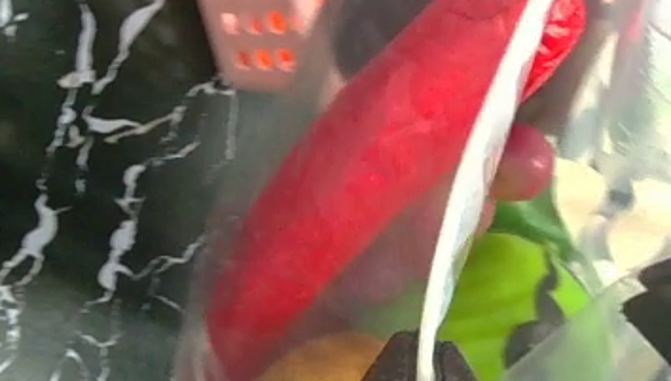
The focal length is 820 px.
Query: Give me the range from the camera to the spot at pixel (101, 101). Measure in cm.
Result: ~33.9 cm.
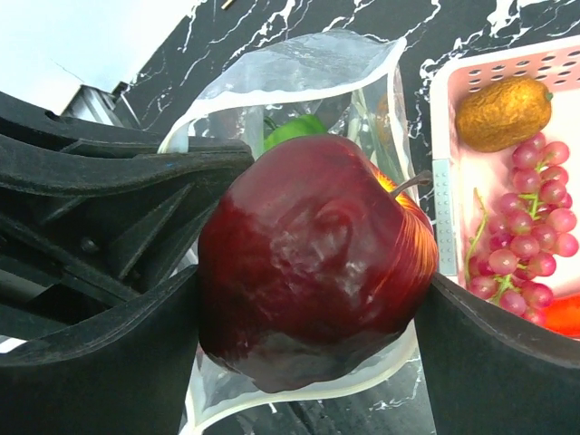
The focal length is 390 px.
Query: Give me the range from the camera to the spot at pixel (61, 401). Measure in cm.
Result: ~6.5 cm.
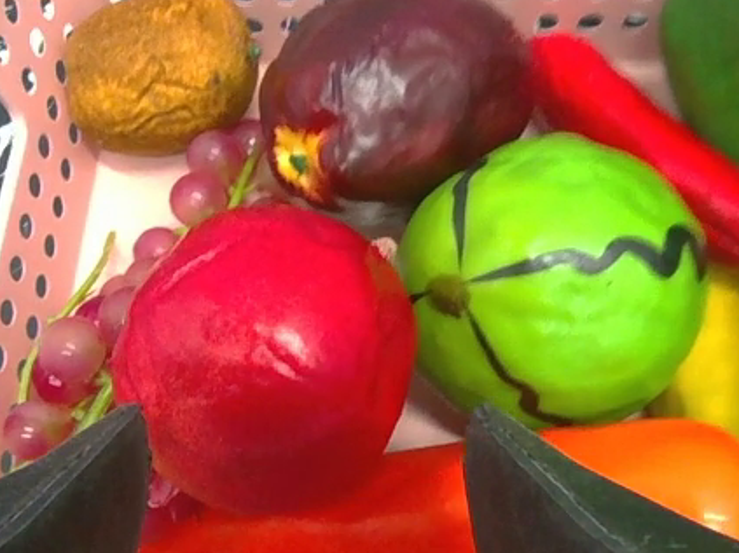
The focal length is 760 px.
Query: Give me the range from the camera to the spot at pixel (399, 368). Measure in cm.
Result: ~16.9 cm.
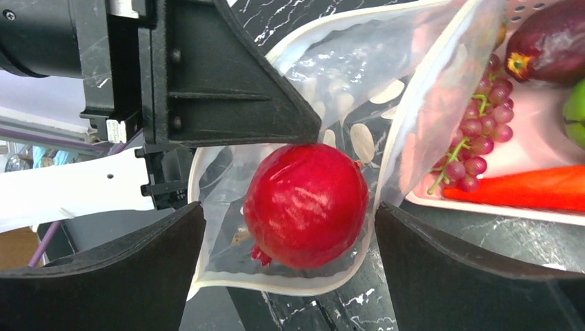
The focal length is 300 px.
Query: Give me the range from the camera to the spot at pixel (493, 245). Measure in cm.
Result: ~30.3 cm.
